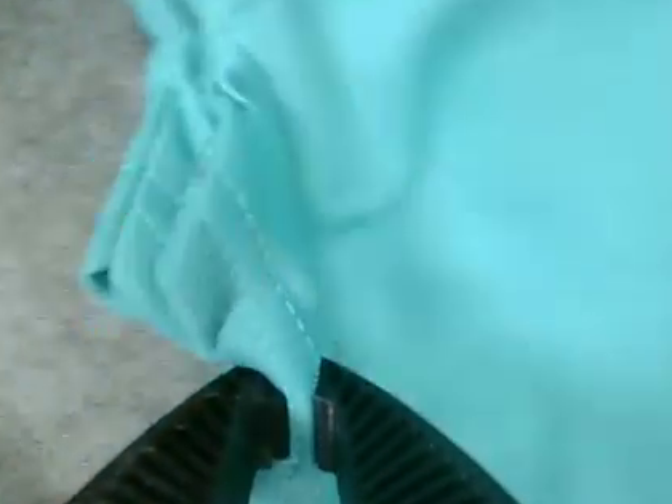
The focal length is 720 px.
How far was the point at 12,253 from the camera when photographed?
0.185m

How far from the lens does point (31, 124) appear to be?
0.166 meters

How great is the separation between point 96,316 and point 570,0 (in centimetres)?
13.5

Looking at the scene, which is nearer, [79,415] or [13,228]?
[13,228]

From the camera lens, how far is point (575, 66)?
0.434 ft

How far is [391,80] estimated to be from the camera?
0.137 meters

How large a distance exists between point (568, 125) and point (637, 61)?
0.051ft

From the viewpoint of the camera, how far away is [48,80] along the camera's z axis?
160 millimetres

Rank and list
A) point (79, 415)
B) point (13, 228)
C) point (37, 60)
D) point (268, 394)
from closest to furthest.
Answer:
point (268, 394) < point (37, 60) < point (13, 228) < point (79, 415)

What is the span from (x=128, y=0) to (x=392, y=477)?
10.7cm

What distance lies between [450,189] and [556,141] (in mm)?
22

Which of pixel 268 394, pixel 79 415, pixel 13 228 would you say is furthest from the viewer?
pixel 79 415

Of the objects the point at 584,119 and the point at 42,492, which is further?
the point at 42,492

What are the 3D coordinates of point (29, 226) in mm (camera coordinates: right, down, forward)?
(-75, -6, 180)

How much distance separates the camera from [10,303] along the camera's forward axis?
0.194 meters

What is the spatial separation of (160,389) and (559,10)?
0.138m

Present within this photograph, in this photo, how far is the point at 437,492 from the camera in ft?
0.316

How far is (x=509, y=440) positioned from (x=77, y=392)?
0.395ft

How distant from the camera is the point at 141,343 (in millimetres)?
192

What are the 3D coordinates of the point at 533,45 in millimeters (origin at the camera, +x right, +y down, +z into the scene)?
(35, -37, 132)

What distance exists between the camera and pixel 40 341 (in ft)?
0.650

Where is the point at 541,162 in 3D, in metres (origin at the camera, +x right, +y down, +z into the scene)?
(0.039, -0.017, 0.140)
